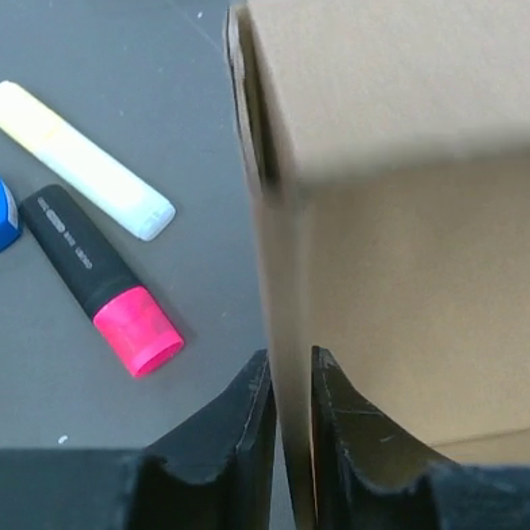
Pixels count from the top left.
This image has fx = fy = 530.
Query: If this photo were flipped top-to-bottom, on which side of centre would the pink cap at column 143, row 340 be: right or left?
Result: left
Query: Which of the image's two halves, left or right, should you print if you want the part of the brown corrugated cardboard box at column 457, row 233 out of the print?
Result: left
